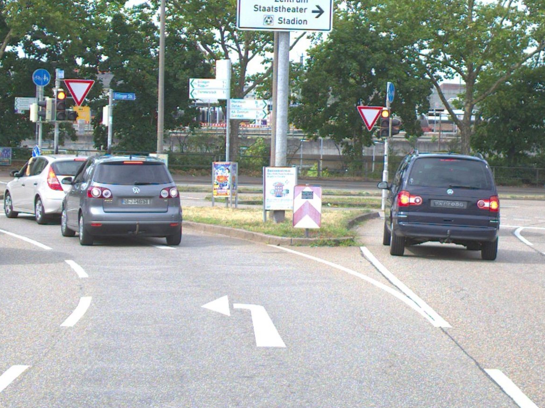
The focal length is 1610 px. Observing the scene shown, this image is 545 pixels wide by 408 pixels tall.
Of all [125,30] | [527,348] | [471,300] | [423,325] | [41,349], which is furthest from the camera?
[125,30]

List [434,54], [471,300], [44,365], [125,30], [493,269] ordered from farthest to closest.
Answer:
[434,54] → [125,30] → [493,269] → [471,300] → [44,365]

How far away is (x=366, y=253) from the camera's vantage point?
26.0 metres

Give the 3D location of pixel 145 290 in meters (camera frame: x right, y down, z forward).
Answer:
(-1.46, 0.98, 18.41)

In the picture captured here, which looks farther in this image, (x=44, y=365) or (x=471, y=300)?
(x=471, y=300)

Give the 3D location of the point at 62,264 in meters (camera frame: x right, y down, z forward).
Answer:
(-2.88, 0.82, 22.15)

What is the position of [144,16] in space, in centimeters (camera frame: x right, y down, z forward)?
(-572, -836, 7204)

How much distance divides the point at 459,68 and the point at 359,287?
5604 cm

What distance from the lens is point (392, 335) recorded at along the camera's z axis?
46.5 ft

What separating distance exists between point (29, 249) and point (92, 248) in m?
1.00

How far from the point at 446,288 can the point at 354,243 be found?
28.0 feet

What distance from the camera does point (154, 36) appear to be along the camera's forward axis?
224ft

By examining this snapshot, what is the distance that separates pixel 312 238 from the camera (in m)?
28.4

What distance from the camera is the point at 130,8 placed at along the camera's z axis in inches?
2809

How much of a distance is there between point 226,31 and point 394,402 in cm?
5908

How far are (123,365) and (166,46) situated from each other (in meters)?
60.5

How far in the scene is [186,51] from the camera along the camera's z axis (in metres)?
68.1

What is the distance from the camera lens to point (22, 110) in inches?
2644

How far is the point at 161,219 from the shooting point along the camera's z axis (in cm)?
2723

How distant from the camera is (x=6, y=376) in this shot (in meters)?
11.1

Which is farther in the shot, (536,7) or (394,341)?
(536,7)

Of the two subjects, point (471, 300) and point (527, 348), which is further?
point (471, 300)

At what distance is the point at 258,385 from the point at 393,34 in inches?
2458
